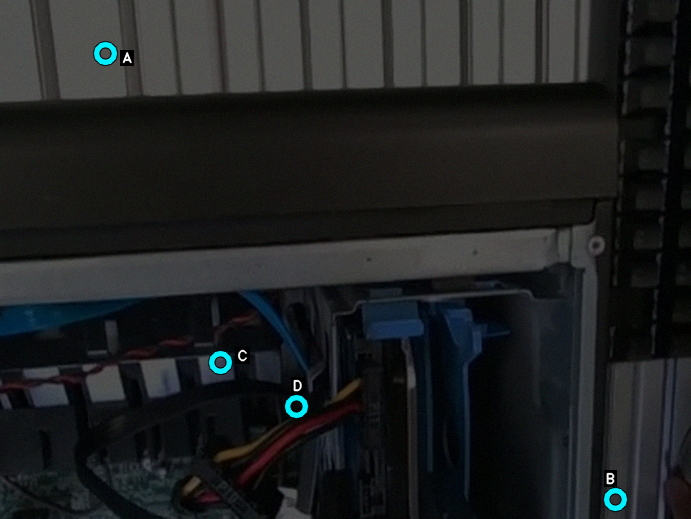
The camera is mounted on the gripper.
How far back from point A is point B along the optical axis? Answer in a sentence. The depth of point B exceeds that of point A by 6.5 cm.
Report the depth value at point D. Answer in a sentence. The camera sees point D at a depth of 24.7 cm.
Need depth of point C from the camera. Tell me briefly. The scene depth at point C is 24.3 cm.
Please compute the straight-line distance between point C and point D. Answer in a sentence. The straight-line distance between point C and point D is 3.3 cm.
